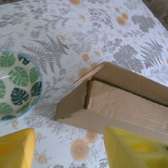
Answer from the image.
Distance from the claw tips to the leaf-patterned bowl at [1, 85] is estimated at 21.6 cm.
